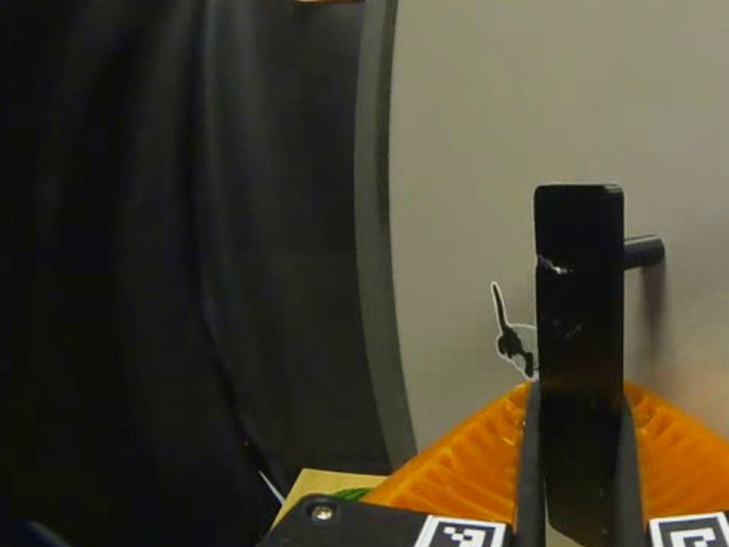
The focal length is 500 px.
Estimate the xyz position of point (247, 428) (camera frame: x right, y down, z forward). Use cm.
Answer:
(-23.0, 30.8, 81.9)

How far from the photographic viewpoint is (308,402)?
0.79m

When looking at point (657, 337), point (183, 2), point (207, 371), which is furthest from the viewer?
point (207, 371)

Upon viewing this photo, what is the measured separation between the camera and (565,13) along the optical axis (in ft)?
0.44

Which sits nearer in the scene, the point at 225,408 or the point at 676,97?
the point at 676,97

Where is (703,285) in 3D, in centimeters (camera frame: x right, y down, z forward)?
(8.8, 0.7, 10.8)

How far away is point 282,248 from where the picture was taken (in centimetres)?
71.7

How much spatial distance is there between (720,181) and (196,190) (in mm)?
713

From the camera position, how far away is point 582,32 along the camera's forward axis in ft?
0.43

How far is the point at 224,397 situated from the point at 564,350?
0.76m

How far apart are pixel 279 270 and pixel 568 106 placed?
620mm

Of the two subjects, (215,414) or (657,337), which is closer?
(657,337)

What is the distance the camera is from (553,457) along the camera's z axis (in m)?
0.12

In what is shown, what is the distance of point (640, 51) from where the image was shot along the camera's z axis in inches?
4.37

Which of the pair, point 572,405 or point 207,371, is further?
point 207,371

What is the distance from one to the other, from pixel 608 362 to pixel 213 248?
0.69m

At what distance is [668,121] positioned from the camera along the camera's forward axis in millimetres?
108

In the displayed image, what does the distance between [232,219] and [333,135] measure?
0.21m

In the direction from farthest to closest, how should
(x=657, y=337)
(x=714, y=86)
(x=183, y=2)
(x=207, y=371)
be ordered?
(x=207, y=371), (x=183, y=2), (x=657, y=337), (x=714, y=86)

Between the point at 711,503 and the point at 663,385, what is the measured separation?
6.2cm

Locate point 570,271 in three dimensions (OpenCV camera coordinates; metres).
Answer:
(0.048, 0.000, 0.108)

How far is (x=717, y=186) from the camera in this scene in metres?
0.10

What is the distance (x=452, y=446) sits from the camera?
11.9cm
